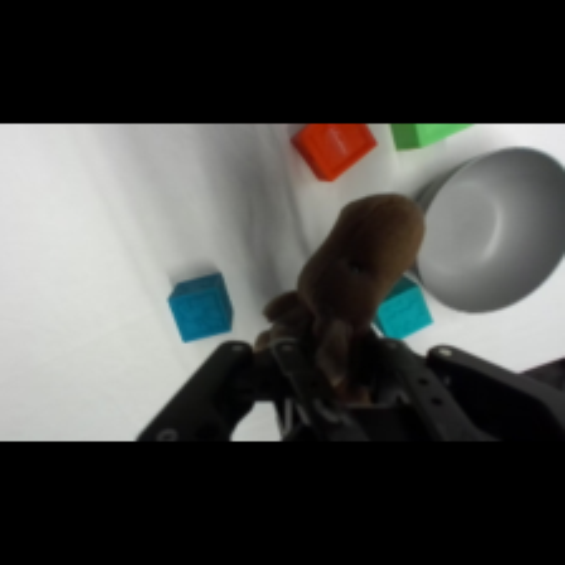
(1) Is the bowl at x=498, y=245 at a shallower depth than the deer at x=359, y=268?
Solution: No.
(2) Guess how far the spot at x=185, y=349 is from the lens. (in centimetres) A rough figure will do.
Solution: About 40 centimetres.
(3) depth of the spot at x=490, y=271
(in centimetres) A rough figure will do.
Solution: About 38 centimetres.
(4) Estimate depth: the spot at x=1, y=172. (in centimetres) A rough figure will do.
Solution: About 31 centimetres.
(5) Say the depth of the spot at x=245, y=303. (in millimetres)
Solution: About 387 millimetres.
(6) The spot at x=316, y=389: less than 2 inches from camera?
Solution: No.
